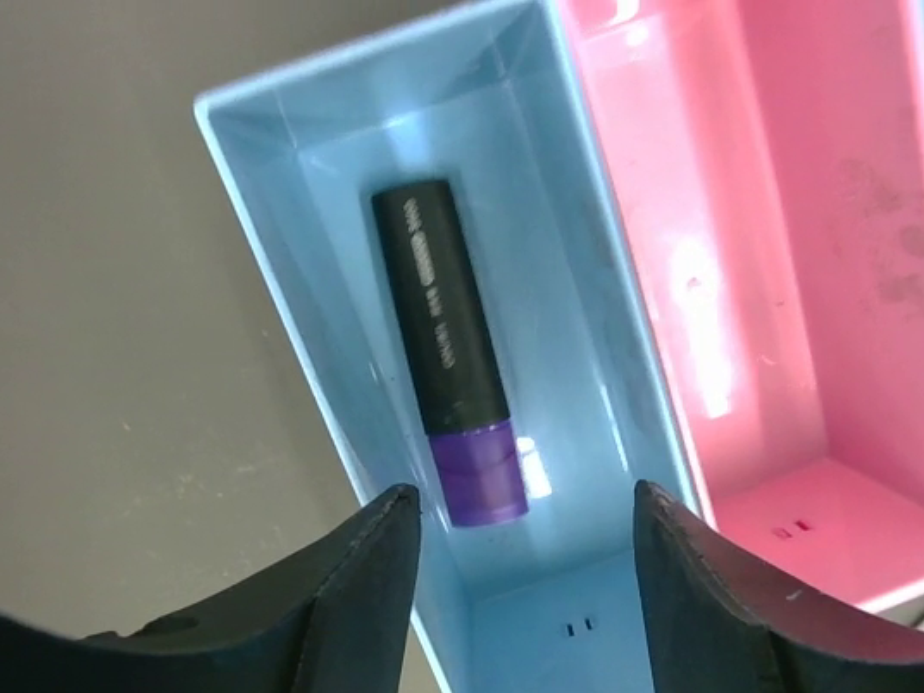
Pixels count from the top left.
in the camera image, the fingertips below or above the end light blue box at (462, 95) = below
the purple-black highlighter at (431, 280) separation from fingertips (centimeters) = 7.7
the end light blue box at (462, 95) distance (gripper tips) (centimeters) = 12.2
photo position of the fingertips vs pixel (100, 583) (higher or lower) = higher
